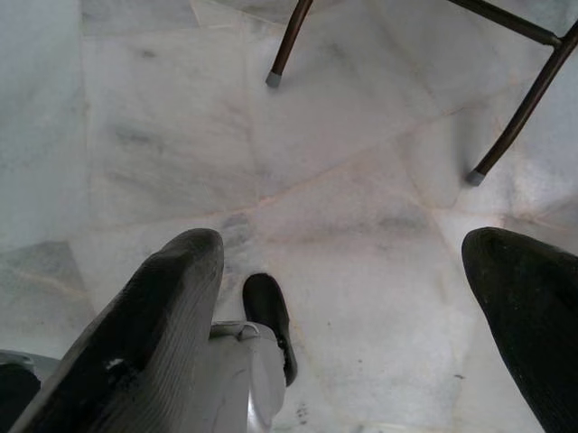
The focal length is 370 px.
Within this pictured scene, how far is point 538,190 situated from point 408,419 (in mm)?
486

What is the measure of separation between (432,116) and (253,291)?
0.47 meters

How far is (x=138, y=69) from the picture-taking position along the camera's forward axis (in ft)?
2.38

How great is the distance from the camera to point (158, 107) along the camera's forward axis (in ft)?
2.34

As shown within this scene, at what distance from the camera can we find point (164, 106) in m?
0.71

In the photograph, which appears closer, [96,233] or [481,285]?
[481,285]

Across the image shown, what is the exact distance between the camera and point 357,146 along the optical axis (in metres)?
0.69

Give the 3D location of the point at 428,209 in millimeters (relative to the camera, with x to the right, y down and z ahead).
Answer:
(267, -5, 679)

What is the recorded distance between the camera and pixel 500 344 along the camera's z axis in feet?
0.28

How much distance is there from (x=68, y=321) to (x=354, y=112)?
67.2 cm

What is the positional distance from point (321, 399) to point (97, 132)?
0.66 meters

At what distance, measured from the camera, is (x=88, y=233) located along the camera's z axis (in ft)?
2.29

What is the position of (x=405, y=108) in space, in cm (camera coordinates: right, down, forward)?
(22.9, -19.9, 69.7)

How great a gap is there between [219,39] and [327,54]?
21.7cm

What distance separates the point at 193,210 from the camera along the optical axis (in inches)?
27.25

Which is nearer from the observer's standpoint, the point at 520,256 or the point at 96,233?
the point at 520,256

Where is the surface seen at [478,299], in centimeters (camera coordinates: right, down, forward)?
(5.1, 2.3, 9.6)

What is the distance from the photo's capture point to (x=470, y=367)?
0.65 meters

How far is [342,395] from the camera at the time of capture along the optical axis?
2.135 ft

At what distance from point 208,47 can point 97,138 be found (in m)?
0.28

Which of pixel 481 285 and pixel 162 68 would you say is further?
pixel 162 68
